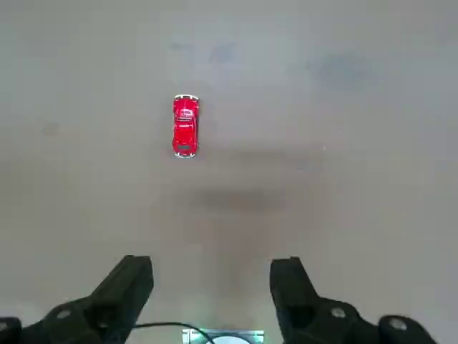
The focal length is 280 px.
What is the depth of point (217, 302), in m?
0.64
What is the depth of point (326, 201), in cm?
57.2
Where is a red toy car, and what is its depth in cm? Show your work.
Position in the image: (184, 143)
Edges: (185, 157), (186, 95)
Span in pixels = √((186 − 185)² + (157 − 95)²) = 62 px
Real span ≈ 11.5 cm
Depth = focal length × real span / span in pixels = 280 × 11.5 / 62 = 51.9 cm
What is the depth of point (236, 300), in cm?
63.9
